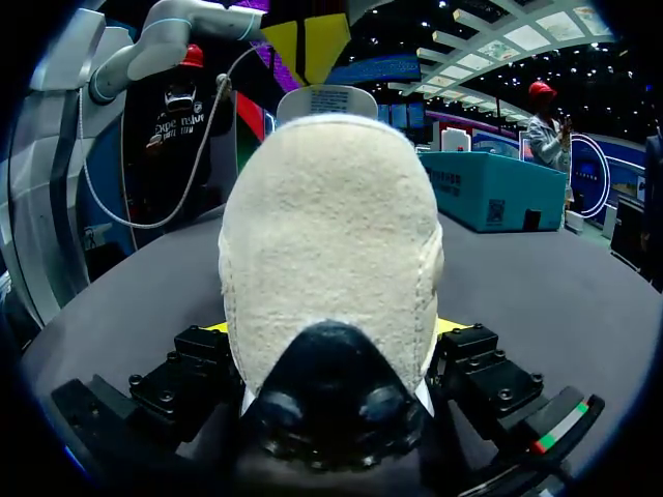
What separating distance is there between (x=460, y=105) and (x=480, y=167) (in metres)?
7.097

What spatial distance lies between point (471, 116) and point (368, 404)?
753.6 centimetres

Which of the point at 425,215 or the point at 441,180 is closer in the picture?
the point at 425,215

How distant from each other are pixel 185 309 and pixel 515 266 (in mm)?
365

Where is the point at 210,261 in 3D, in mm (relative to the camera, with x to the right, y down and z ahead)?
(-160, 29, 247)

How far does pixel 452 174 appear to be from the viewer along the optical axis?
40.6cm

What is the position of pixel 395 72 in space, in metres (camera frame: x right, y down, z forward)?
(1.547, -4.361, 4.429)

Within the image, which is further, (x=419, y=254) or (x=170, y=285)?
(x=170, y=285)

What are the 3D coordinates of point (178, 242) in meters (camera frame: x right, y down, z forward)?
(-0.274, 0.008, 0.311)

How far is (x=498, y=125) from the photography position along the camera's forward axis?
4788mm

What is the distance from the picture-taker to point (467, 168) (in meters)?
0.342

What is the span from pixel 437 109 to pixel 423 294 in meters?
7.071

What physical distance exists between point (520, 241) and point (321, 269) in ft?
1.295

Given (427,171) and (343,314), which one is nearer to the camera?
(343,314)

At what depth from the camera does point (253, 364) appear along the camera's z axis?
53mm

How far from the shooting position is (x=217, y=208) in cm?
55.4

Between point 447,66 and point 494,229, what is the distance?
22.023 feet

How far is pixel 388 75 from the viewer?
14.723ft

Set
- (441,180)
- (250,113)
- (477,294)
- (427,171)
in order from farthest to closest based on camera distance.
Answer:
(250,113)
(427,171)
(441,180)
(477,294)

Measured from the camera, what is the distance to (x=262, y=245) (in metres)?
0.056

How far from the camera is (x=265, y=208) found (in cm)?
5.8

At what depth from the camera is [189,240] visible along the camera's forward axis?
1.051 feet

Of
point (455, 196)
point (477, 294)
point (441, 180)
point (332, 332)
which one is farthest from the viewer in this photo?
point (441, 180)
